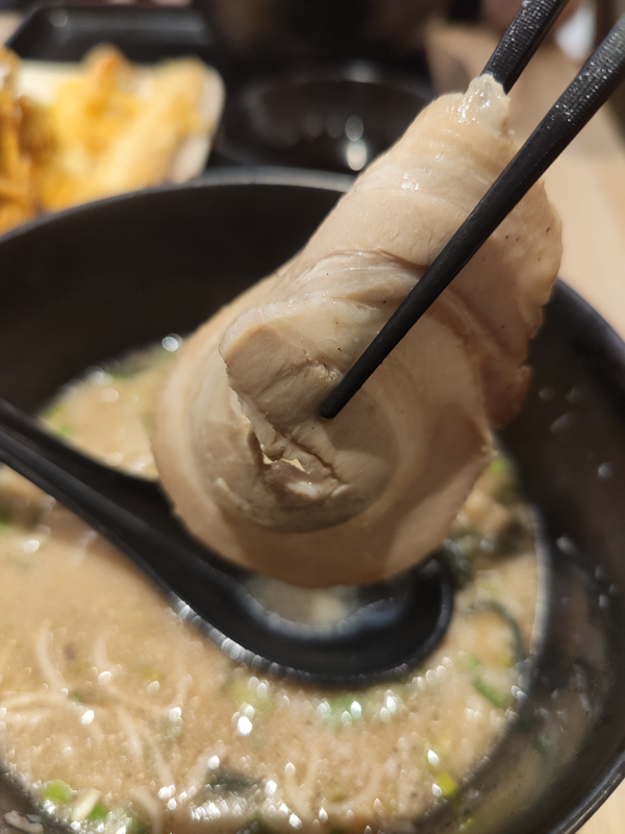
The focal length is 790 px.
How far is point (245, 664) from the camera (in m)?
0.191
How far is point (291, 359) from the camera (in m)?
0.134
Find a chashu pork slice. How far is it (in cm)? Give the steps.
Location: (404, 406)
Opposite edges: (238, 560), (504, 97)
Size in pixels = √((504 - 238)² + (560 - 97)²) = 534 px
Physical size ≈ 10.0 cm
Distance = focal length · physical size / size in pixels = 790 · 10.0 / 534 = 14.8 cm
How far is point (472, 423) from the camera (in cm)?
15.8
